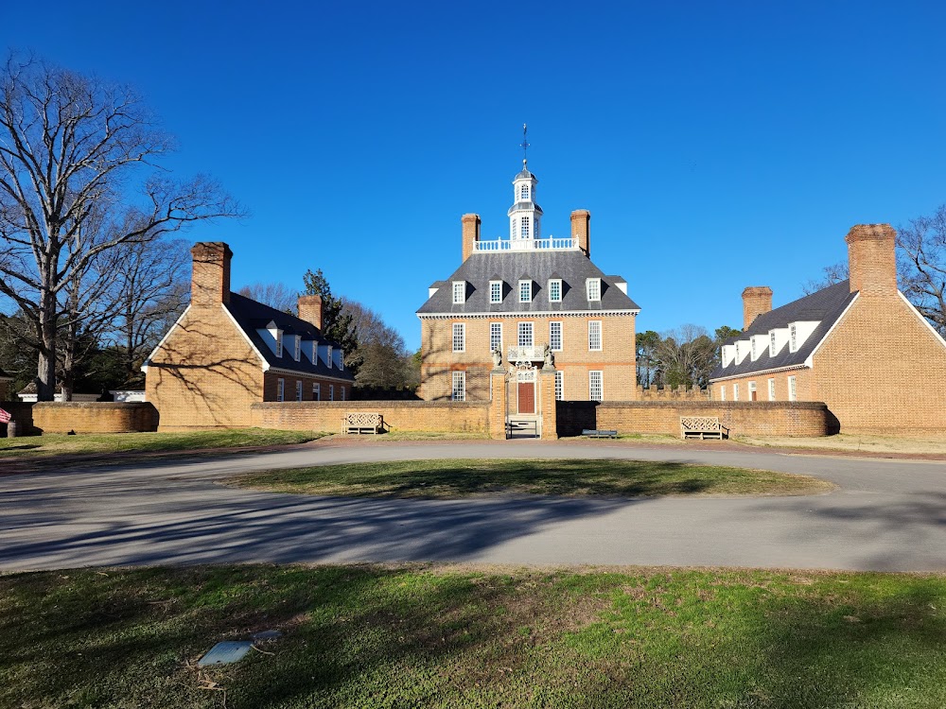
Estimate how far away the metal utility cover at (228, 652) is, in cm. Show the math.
Opposite edges: (197, 665), (252, 643)
Real span ≈ 39.3 cm
Span in pixels = √((252 − 197)² + (665 − 643)²) = 59 px
Focal length ≈ 570 px
Depth = focal length × real span / span in pixels = 570 × 39.3 / 59 = 379.7 cm
